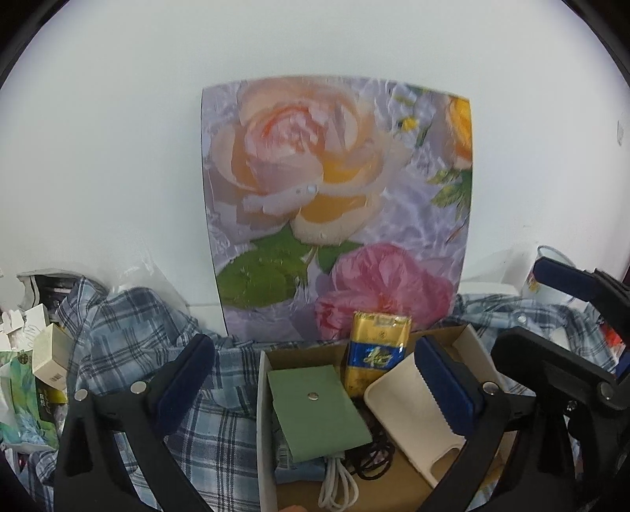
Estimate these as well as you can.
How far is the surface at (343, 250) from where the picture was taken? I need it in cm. 24.7 cm from the camera.
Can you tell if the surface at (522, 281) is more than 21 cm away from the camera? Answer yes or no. Yes.
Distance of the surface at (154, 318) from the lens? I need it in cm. It's 24.4 cm away.
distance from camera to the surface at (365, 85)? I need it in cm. That's 18.8 cm.
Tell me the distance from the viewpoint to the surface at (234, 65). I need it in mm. Around 175 mm.
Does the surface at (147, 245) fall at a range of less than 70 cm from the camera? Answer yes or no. Yes.
